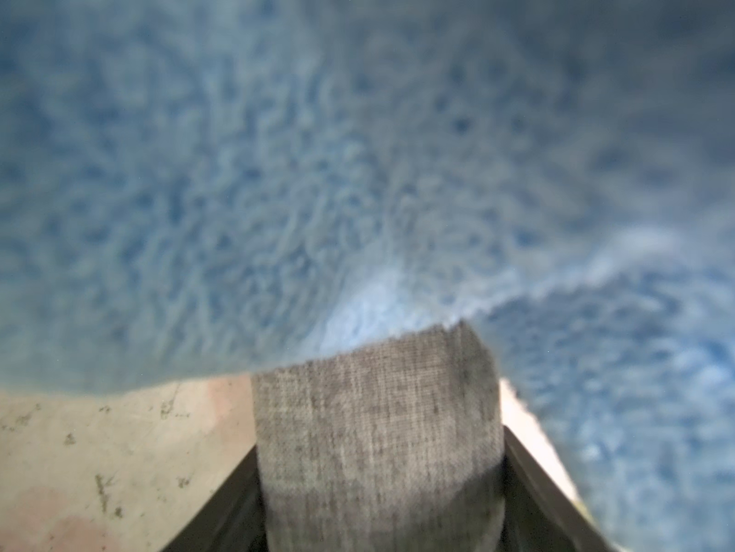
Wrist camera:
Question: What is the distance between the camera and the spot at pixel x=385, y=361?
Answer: 6.9 centimetres.

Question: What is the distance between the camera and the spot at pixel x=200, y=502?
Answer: 10.2 centimetres.

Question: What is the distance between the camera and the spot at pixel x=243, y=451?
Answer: 10.3 centimetres.

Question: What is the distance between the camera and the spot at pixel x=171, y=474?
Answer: 10.2 centimetres.

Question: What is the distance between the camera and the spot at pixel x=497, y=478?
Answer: 7.5 centimetres.

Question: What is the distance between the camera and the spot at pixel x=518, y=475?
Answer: 7.7 centimetres.

